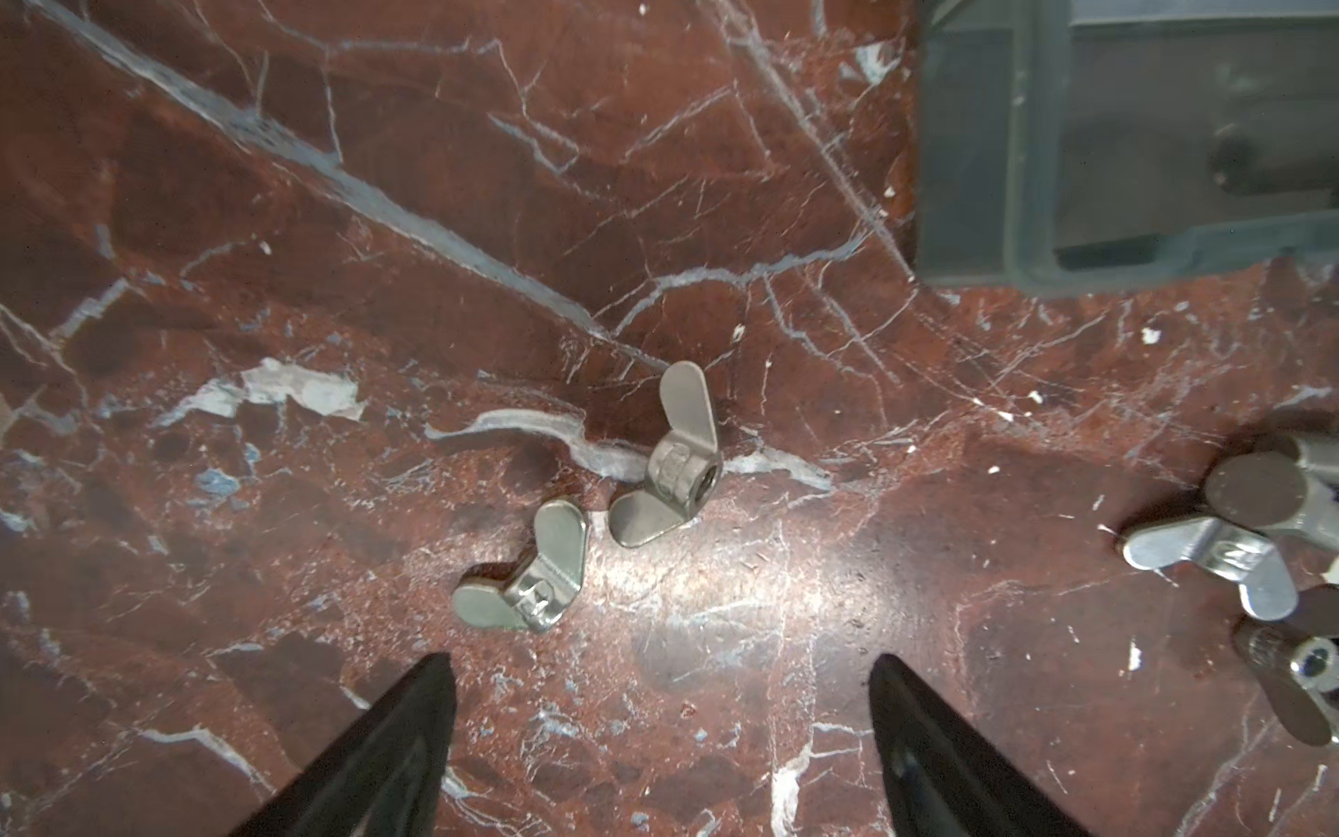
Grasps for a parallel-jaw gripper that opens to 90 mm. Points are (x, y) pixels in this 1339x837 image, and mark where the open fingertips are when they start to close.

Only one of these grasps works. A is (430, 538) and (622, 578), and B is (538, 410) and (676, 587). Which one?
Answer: A

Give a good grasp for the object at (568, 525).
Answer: [[491, 527], [588, 619]]

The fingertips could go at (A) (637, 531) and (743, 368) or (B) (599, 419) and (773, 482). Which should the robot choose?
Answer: B

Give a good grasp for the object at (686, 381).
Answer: [[615, 437], [750, 490]]

